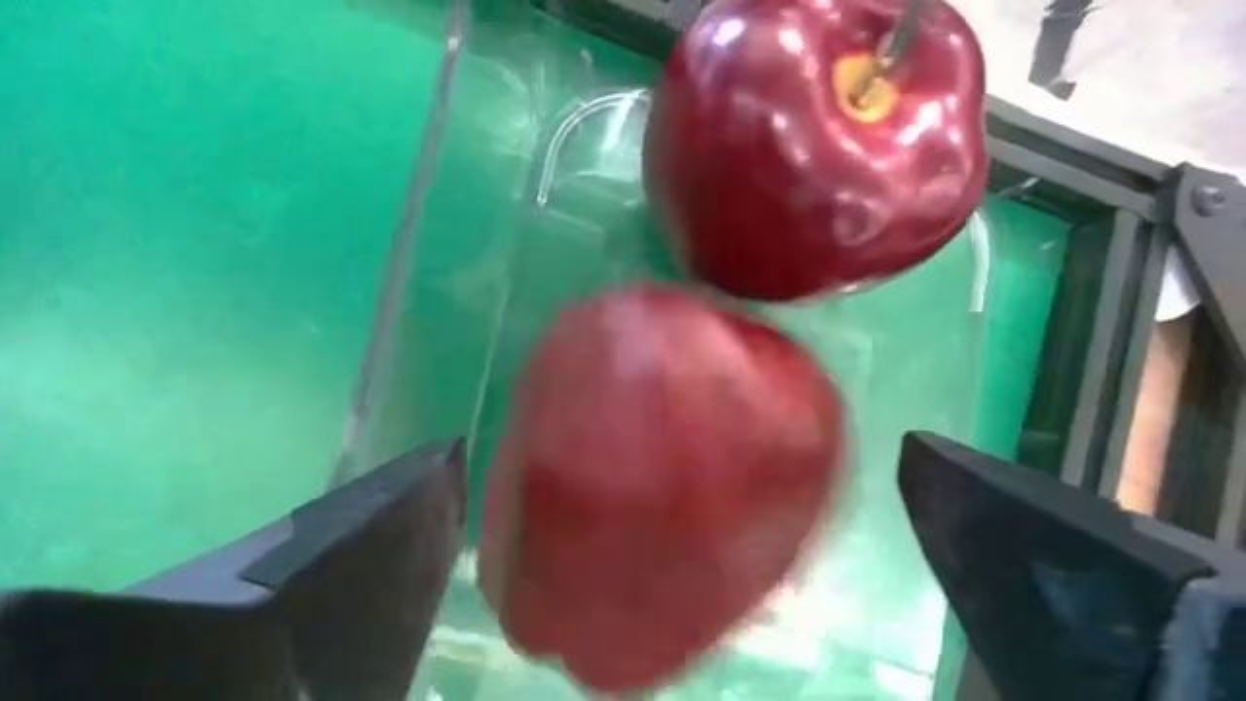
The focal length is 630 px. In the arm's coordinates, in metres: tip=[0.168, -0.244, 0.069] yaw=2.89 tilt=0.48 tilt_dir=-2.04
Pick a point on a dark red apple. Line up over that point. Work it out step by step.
Dark red apple: at (668, 464)
Where the gripper would land: (697, 456)
Gap right in the picture ~ -0.006 m
Gap up in the picture ~ -0.001 m
Picture right, in the arm's axes = (cos(yaw), sin(yaw)) = (cos(2.89), sin(2.89)) = (-0.969, 0.249)
Picture up, in the arm's axes = (-sin(yaw), cos(yaw)) = (-0.249, -0.969)
Move = gap right * picture right + gap up * picture up = -0.006 * (-0.969, 0.249) + (-0.001) * (-0.249, -0.969) = (0.006, -0.001) m
New position = tip + move = (0.168, -0.244) + (0.006, -0.001) = (0.174, -0.245) m
Distance to move = sqrt(0.006**2 + (-0.001)**2) = 0.006 m
Lined up before moving (within 0.02 m)? 0.006 < 0.02, so yes
